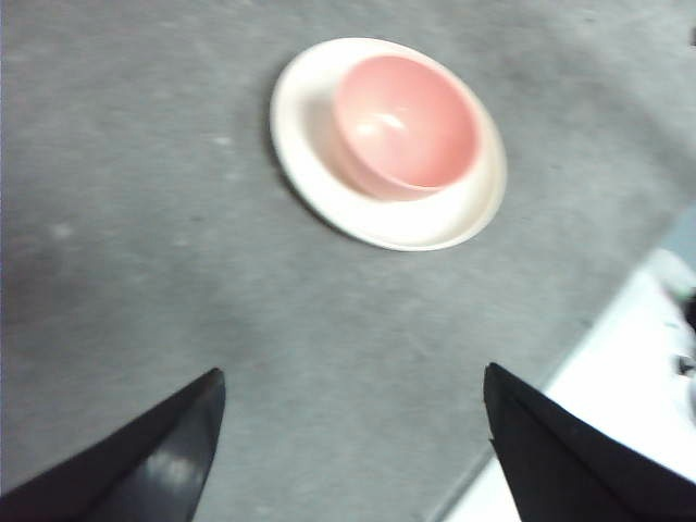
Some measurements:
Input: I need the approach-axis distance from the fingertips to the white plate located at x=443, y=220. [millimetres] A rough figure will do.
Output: Around 300 millimeters forward.
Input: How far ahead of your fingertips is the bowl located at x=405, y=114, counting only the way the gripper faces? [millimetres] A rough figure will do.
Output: Roughly 337 millimeters ahead of the tips.
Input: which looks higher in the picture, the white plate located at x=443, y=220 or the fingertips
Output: In the picture, the white plate located at x=443, y=220 appears higher than the fingertips.
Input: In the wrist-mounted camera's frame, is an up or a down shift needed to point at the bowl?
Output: That's a move up.
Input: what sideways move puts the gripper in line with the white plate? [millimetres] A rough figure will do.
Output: Something like 73 millimeters right.
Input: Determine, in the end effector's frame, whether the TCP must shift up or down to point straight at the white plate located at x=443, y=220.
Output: The gripper should go down.
